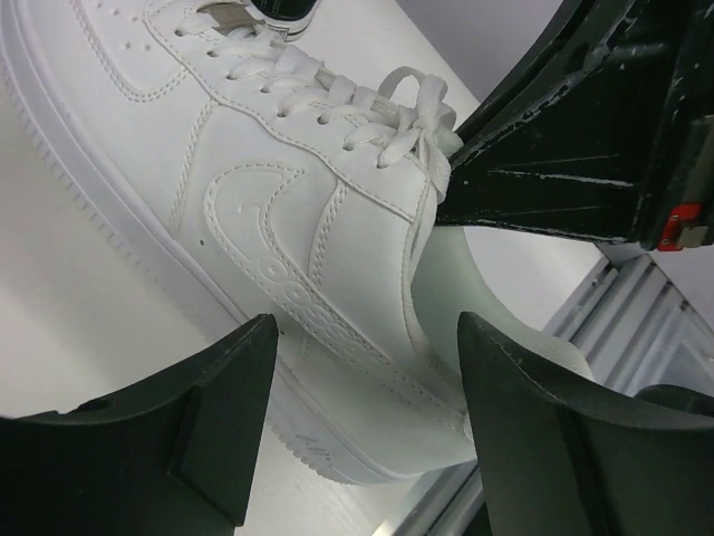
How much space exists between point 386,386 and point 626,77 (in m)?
0.114

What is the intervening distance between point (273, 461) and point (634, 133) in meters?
0.269

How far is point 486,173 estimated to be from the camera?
15.1 centimetres

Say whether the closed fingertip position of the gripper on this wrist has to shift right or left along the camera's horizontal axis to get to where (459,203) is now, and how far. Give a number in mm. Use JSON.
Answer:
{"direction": "right", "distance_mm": 35}

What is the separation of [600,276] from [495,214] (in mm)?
400

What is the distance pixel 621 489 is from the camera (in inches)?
2.21

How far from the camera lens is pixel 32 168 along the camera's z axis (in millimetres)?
293

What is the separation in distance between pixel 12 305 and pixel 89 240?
58 mm

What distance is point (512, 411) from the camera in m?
0.091

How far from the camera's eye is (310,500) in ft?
0.941

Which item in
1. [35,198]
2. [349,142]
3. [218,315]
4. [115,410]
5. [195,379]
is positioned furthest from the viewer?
[35,198]

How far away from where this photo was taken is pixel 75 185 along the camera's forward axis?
165 mm

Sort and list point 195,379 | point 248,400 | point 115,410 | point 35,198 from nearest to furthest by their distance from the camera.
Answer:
1. point 115,410
2. point 195,379
3. point 248,400
4. point 35,198

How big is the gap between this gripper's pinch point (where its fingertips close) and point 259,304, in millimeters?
37

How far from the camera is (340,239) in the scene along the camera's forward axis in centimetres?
13.6

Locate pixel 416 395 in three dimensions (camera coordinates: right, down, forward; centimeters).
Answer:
(1.8, 4.2, 14.3)

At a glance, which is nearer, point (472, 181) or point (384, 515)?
point (472, 181)

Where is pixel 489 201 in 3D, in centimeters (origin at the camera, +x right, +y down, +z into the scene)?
(4.6, -2.4, 15.9)

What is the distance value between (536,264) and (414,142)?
349mm

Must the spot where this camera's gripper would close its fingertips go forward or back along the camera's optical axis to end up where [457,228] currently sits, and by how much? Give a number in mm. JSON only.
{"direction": "forward", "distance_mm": 27}

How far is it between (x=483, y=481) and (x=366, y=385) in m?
0.049

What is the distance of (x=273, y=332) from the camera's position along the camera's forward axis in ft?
0.476

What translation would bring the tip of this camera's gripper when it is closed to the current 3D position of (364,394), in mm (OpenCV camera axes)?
(0, 24, 2)

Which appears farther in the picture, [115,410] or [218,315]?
[218,315]

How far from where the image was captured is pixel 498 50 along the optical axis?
0.513 metres

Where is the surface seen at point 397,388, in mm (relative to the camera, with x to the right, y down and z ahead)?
(12, 39, 144)

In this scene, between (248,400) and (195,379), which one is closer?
(195,379)
